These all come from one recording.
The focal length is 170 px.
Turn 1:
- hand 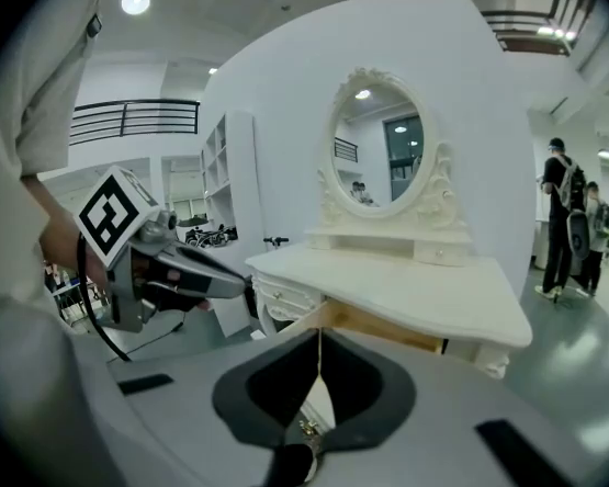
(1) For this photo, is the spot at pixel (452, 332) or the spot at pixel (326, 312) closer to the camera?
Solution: It's the spot at pixel (452, 332).
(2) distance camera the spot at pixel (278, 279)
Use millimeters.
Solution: About 606 millimeters.
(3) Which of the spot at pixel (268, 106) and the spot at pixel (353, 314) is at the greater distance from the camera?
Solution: The spot at pixel (268, 106) is the more distant one.
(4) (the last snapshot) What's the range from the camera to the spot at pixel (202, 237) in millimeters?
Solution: Estimated at 1356 millimeters.
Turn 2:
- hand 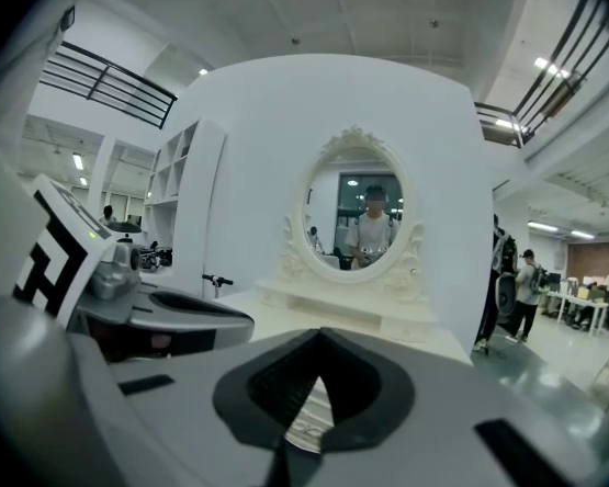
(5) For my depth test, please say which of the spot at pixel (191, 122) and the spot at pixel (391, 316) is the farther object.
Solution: The spot at pixel (191, 122), I'd say.
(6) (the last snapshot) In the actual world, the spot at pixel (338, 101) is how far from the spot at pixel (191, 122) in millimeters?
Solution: About 1128 millimeters, straight-line.
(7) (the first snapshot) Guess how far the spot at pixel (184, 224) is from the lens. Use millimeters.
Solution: Close to 2185 millimeters.
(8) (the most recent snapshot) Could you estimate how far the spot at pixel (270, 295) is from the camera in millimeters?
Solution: Depth: 687 millimeters.
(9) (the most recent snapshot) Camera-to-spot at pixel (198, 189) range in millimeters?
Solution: I'd estimate 1052 millimeters.
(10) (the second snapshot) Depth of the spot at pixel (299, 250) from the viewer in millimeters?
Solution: I'd estimate 763 millimeters.
